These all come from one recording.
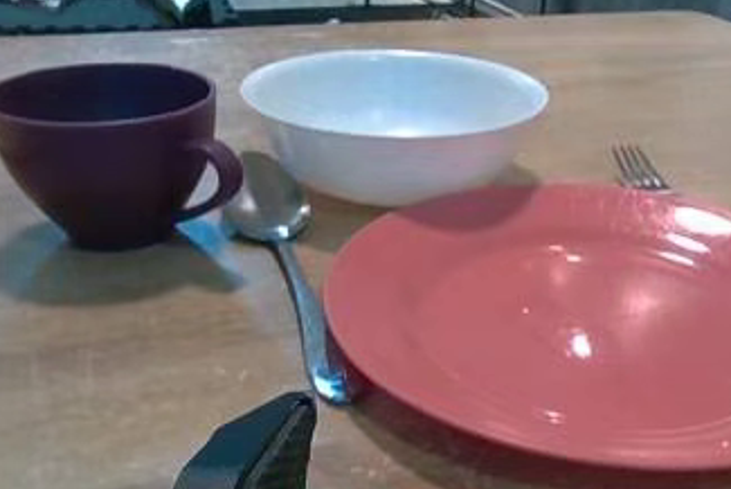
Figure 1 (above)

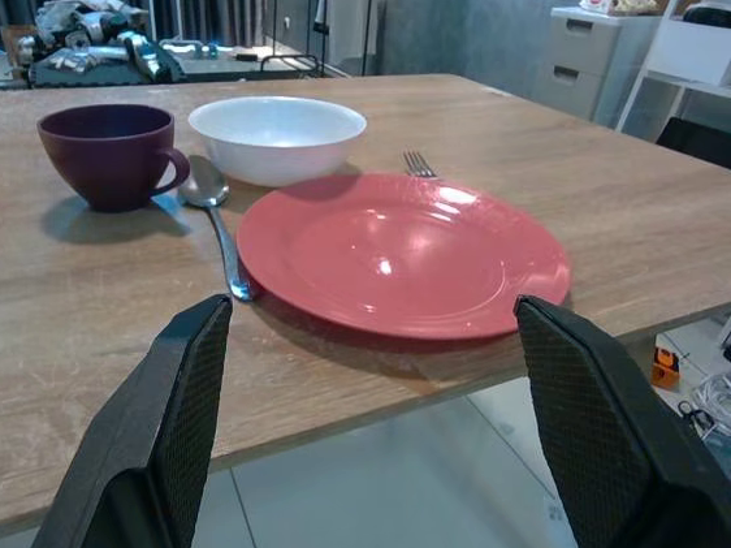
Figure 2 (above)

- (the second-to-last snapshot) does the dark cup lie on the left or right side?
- left
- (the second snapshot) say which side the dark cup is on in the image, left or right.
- left
